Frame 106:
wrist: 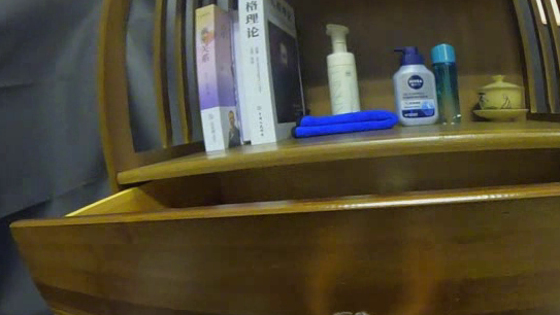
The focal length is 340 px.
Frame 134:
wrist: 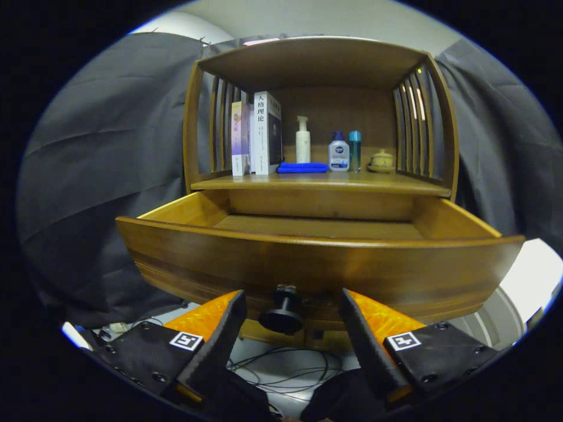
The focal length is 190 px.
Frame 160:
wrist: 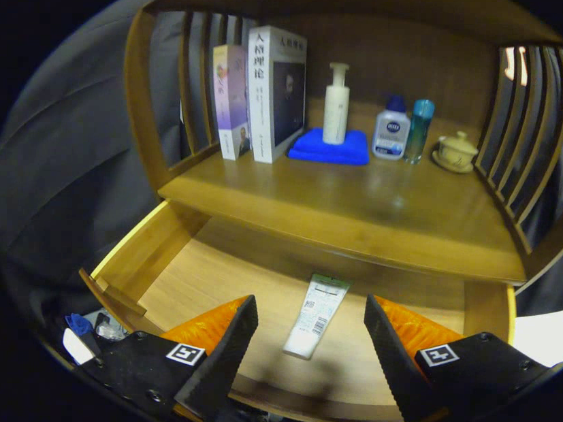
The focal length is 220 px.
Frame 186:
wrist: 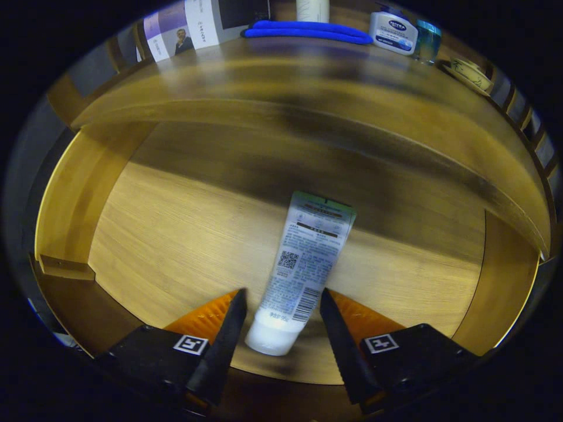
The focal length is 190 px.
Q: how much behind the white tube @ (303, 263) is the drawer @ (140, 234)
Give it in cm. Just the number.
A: 3.0
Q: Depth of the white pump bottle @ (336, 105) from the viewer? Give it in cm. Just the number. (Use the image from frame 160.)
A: 33.8
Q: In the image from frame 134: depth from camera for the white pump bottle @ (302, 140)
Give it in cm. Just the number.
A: 52.6
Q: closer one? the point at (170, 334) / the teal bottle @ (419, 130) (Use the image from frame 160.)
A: point at (170, 334)
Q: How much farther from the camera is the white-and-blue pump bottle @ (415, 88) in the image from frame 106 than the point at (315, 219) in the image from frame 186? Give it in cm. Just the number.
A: 29.9
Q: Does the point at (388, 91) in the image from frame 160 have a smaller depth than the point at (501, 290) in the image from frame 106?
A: No.
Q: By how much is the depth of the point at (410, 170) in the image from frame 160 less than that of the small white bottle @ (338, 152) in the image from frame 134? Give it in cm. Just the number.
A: 17.7
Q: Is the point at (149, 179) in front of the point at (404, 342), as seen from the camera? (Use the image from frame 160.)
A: No.
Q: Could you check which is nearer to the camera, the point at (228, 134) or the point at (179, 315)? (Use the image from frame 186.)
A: point at (179, 315)
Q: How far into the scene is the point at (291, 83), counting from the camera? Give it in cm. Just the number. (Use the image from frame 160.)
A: 32.7
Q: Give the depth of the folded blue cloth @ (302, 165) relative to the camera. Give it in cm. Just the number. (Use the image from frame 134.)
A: 49.5
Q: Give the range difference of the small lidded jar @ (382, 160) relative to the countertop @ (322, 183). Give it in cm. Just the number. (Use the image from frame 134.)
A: 16.9
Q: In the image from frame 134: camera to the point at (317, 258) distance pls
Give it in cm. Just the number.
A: 13.3
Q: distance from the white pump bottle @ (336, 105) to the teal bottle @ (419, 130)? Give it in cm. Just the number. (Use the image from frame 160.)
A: 15.2
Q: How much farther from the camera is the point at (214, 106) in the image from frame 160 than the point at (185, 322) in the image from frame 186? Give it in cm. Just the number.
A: 28.1
